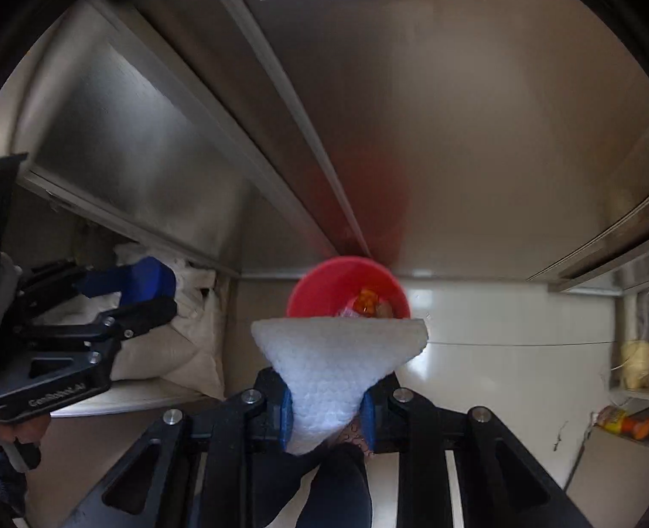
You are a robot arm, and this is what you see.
Locate the bin and estimate the distance from the camera (centimetres). (x=337, y=283), 49.3 centimetres
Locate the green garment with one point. I can't spot any green garment.
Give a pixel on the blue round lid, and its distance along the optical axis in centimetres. I can't spot any blue round lid.
